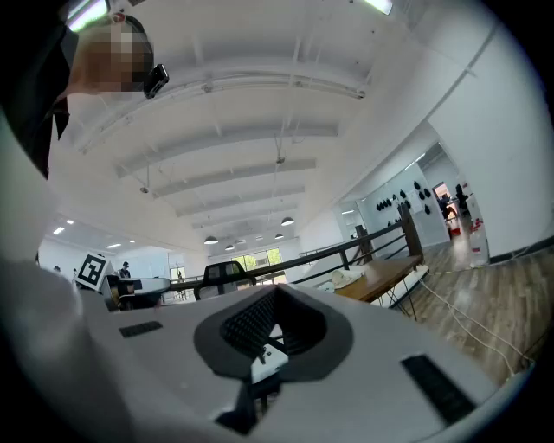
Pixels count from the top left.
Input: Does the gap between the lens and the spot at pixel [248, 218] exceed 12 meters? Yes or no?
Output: No.
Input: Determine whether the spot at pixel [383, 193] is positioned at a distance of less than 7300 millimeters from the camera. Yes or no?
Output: Yes.
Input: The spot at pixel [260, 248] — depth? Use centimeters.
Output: 749.2 centimeters.
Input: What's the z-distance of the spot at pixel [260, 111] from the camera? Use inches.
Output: 83.5 inches.
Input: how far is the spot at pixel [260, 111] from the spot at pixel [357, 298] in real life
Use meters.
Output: 3.087 meters.
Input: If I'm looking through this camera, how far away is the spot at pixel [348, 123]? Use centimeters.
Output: 245.1 centimeters.
